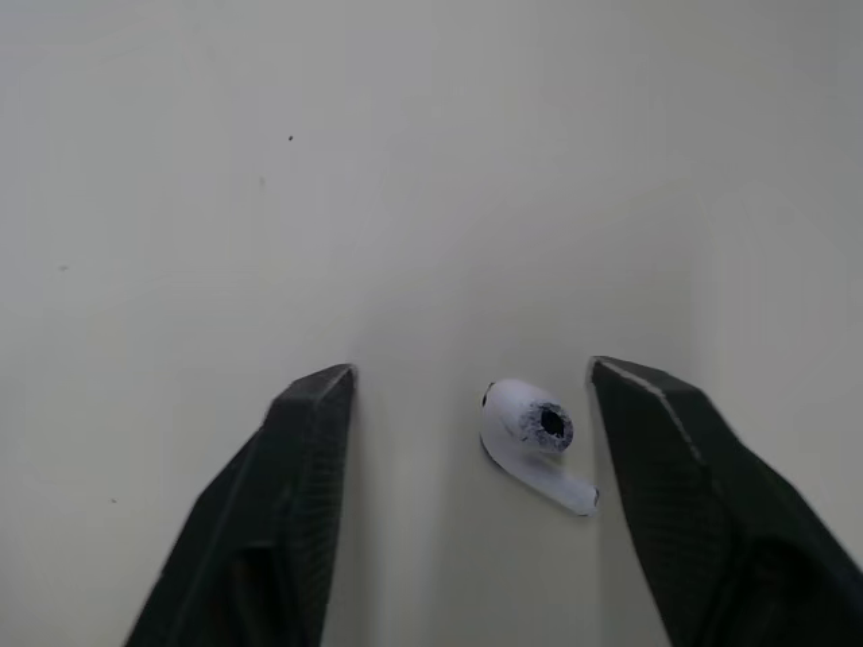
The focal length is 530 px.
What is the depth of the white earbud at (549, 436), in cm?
9.8
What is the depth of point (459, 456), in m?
0.101
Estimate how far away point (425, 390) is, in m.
0.103
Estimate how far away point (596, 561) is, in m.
0.097
